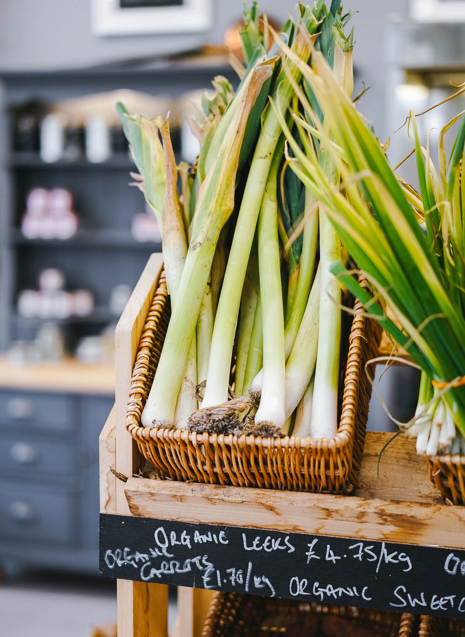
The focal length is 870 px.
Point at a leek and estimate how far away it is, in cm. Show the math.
Location: (246, 232)
Edges: (205, 404), (300, 25)
Span in pixels = √((300 − 205)² + (404 − 25)²) = 391 px
True span ≈ 45.4 cm
Distance = focal length × true span ÷ span in pixels = 870 × 45.4 ÷ 391 = 101.0 cm
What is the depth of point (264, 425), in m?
0.908
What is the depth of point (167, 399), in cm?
96.1
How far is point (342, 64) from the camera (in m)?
0.965
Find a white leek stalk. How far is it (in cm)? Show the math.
Location: (328, 287)
Edges: (321, 437), (338, 45)
Span in pixels = √((338 − 321)² + (437 − 45)²) = 392 px
True span ≈ 43.6 cm
Distance = focal length × true span ÷ span in pixels = 870 × 43.6 ÷ 392 = 96.8 cm
